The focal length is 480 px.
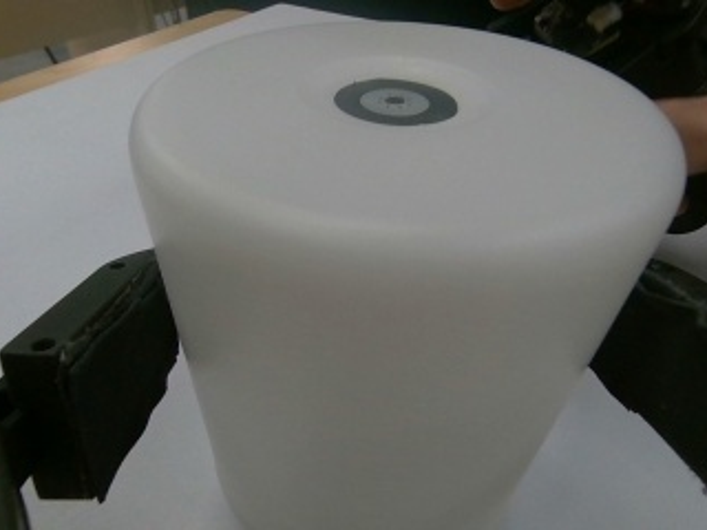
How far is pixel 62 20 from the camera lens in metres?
1.495

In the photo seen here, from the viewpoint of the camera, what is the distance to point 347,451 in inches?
2.68

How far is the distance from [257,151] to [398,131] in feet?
0.059

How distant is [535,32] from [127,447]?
0.601ft

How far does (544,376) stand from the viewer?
6.3 cm

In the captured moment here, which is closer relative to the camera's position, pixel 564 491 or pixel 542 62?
pixel 542 62

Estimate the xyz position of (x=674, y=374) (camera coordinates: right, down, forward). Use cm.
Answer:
(5.2, 1.8, 7.9)

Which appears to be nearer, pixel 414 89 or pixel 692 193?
pixel 414 89

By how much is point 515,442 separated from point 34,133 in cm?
35.7

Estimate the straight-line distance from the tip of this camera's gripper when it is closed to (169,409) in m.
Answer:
0.103

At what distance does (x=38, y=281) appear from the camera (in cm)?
21.0

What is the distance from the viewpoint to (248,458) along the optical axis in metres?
0.082

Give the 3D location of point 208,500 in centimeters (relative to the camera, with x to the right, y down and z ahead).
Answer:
(-4.5, 7.3, 14.5)

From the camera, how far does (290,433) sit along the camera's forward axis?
69mm

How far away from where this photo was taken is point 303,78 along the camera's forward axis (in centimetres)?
7.1

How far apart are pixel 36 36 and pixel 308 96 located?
186.0 cm

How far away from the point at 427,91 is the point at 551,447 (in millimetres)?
140

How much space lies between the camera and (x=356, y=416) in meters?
0.062

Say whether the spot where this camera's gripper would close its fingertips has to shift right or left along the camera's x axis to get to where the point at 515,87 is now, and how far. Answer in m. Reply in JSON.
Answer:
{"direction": "right", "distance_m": 0.019}

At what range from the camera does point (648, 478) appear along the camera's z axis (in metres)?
0.158

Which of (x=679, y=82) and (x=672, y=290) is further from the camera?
(x=679, y=82)

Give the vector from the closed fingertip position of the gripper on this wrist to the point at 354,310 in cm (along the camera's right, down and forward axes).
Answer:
(-0.5, 0.3, -6.2)

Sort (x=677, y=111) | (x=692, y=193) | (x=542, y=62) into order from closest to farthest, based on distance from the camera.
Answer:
(x=542, y=62)
(x=677, y=111)
(x=692, y=193)

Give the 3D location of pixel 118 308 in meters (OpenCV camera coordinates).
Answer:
(-0.038, 0.007, 0.076)

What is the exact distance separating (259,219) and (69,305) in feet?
0.147

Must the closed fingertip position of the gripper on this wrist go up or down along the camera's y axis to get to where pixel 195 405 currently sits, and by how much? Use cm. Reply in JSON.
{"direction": "down", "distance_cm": 4.9}

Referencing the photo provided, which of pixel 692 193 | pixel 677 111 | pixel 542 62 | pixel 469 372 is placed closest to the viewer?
pixel 469 372
